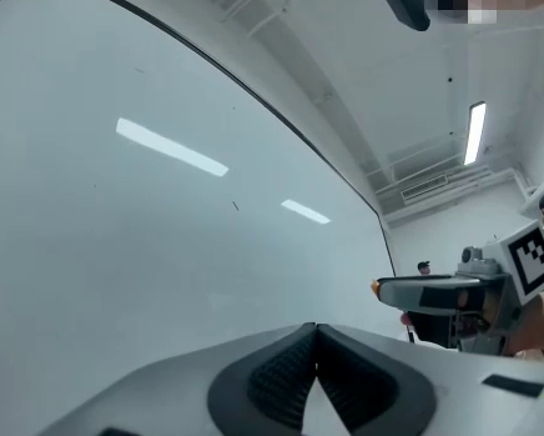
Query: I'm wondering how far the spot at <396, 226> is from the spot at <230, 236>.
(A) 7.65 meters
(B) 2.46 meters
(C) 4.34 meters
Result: (C)
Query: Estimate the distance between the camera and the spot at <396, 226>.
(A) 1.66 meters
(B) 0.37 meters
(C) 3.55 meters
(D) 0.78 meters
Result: (C)
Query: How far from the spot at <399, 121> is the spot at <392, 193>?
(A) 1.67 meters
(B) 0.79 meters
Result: (A)
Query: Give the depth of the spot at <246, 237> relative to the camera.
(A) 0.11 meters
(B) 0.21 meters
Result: (B)
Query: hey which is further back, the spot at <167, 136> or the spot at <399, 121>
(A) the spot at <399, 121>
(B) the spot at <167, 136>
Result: (A)
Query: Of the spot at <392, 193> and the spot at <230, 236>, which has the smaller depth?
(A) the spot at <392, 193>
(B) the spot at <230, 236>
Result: (B)
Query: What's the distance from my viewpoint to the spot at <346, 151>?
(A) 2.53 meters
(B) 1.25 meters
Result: (A)
